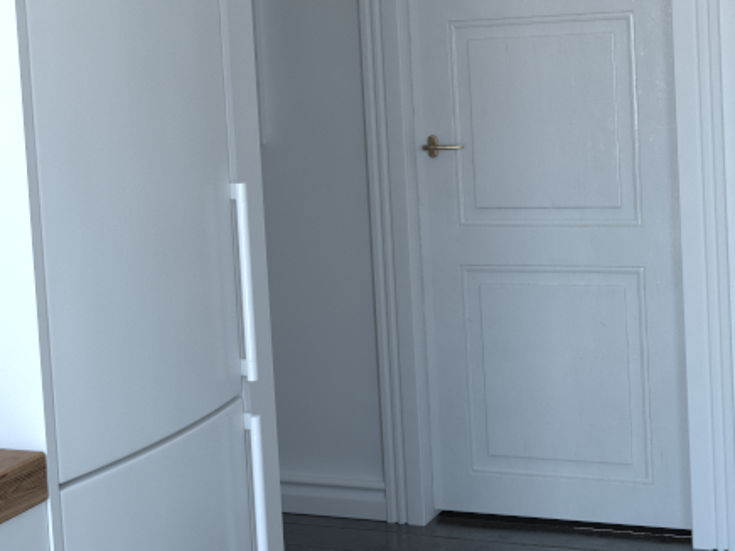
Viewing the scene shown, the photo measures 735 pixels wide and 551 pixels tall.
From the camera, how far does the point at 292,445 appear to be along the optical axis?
4.66 metres

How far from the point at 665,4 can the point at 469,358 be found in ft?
3.90

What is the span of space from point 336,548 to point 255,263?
161cm

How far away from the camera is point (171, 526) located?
250 centimetres

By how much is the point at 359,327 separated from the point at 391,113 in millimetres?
663

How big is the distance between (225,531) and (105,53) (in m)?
0.90

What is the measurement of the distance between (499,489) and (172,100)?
91.2 inches

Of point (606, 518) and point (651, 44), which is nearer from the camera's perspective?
point (651, 44)

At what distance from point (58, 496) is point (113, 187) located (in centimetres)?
47

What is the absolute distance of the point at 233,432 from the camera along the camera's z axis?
2721mm

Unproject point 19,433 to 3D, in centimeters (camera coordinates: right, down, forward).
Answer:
(-51, 23, 223)

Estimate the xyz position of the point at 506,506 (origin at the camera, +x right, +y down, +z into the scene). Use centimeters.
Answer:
(41, 68, 447)

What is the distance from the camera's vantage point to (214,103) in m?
2.63

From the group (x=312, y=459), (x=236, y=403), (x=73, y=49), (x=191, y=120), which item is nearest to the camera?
(x=73, y=49)

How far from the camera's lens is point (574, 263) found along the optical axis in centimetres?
426

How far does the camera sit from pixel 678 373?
4191mm

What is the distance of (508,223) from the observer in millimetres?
4318

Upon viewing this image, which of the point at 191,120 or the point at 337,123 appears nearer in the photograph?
the point at 191,120

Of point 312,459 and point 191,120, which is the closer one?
point 191,120

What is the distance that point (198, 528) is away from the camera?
8.48ft

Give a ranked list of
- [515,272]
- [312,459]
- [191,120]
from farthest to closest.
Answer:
[312,459], [515,272], [191,120]

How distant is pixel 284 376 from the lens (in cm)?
464

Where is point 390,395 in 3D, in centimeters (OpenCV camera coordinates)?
(7, 35, 447)
